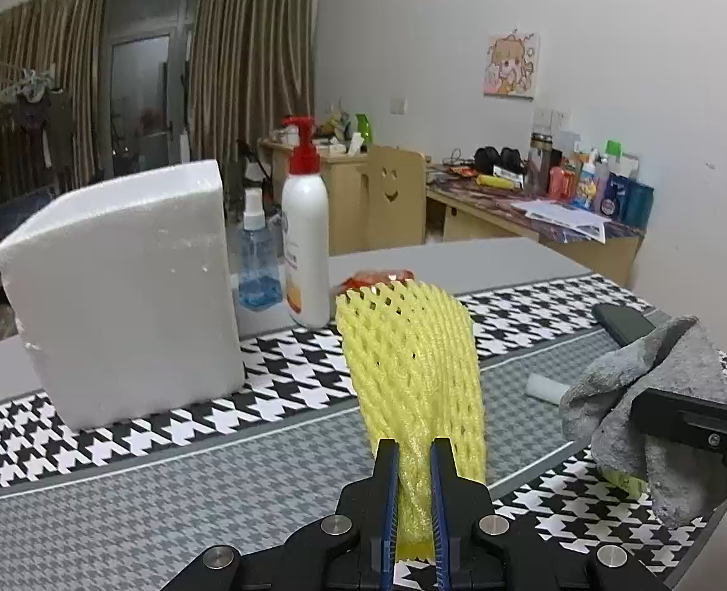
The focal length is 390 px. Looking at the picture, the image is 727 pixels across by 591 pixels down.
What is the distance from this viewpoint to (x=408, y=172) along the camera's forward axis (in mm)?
1123

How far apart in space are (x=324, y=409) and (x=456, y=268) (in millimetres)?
321

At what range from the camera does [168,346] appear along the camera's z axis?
0.807ft

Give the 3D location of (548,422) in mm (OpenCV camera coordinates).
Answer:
(141, 96, 259)

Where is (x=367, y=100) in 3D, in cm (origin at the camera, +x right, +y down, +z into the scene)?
(-1.0, -139.4, 249.3)

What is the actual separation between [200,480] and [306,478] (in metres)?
0.07

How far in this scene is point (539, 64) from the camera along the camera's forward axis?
120.9cm

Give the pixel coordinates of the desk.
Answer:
(98, 510)

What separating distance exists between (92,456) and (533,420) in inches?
13.50

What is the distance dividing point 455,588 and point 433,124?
2115mm

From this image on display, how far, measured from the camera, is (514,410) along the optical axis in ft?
0.90

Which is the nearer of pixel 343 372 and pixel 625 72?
pixel 343 372

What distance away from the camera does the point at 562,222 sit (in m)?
0.84

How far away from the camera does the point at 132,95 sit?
2801 mm

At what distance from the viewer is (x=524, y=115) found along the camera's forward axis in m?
1.35

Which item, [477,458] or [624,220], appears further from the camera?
[624,220]

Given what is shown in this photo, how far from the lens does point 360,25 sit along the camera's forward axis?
2.41m

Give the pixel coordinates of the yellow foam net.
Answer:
(413, 366)

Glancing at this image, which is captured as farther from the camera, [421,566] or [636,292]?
[636,292]
